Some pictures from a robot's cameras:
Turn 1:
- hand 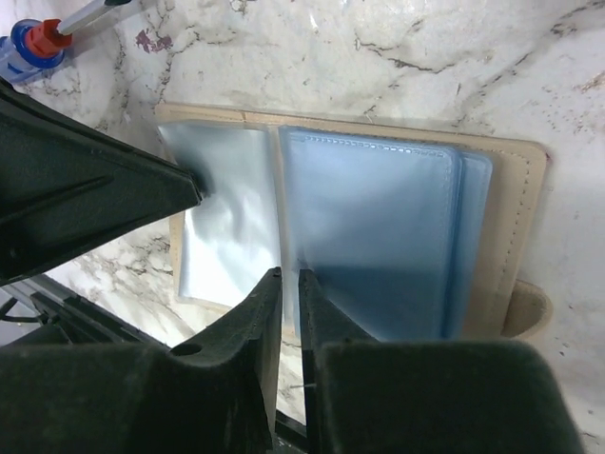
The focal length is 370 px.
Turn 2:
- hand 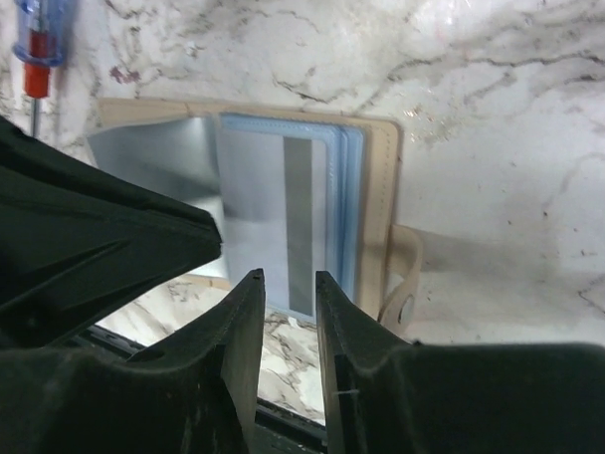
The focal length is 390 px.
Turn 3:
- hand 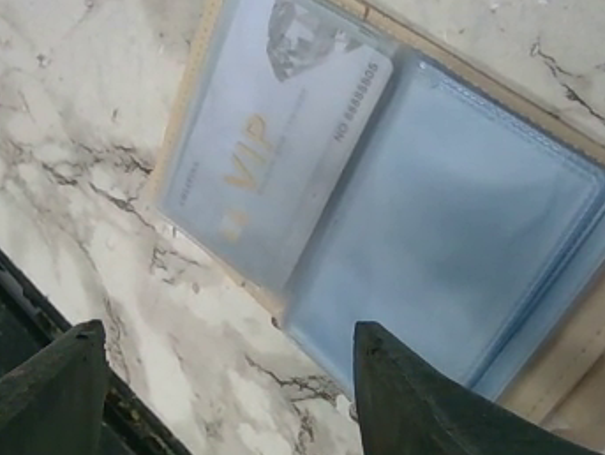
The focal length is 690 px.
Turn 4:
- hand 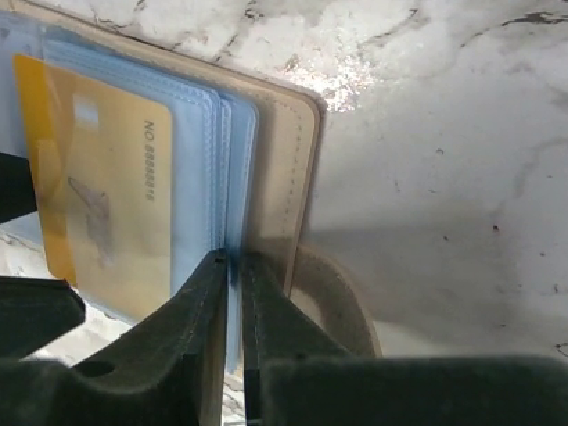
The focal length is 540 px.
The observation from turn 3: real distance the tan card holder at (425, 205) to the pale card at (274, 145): 2.2 in
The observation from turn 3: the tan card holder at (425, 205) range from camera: 7.3 in
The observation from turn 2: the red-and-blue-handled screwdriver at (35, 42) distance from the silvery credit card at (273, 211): 6.7 in
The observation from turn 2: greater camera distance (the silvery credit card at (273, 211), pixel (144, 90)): Pixel (144, 90)
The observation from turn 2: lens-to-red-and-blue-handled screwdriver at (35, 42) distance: 8.5 in
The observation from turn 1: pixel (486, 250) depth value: 4.4 in
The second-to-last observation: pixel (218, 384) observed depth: 10.5 in
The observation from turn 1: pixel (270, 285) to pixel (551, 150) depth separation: 1.2 in
